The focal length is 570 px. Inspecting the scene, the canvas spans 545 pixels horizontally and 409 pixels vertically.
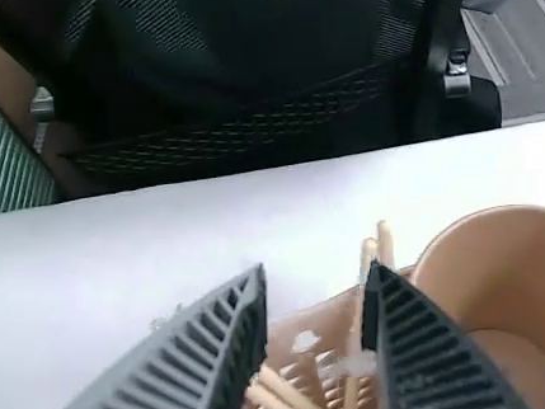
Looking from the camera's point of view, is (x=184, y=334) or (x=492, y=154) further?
(x=492, y=154)

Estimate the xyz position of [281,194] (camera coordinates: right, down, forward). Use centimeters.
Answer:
(0.7, -0.7, 42.7)

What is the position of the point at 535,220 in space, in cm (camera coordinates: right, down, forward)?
(9.0, 0.5, 19.4)

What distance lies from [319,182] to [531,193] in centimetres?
15.0

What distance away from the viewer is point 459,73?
0.605 metres

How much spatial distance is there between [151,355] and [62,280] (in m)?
0.341

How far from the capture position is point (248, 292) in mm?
121

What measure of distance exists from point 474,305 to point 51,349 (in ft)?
0.907

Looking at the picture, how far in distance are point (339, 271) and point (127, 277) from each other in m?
0.147

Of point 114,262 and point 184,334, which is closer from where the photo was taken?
point 184,334

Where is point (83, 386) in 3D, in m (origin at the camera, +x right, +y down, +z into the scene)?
(-0.117, 0.112, 0.369)

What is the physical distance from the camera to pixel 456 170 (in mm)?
415

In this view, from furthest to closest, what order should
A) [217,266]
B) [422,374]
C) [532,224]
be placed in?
[217,266]
[532,224]
[422,374]

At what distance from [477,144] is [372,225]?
10.6 centimetres

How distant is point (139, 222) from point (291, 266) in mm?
122

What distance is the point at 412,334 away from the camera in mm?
105

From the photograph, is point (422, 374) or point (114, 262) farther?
point (114, 262)

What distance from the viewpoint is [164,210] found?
1.430ft

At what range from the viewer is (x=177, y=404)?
0.090 metres

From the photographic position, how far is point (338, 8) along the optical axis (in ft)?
1.585

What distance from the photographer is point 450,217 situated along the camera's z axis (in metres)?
0.395

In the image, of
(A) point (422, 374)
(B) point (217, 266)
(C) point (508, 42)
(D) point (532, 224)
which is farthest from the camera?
(C) point (508, 42)

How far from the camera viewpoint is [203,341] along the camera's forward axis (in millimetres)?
104
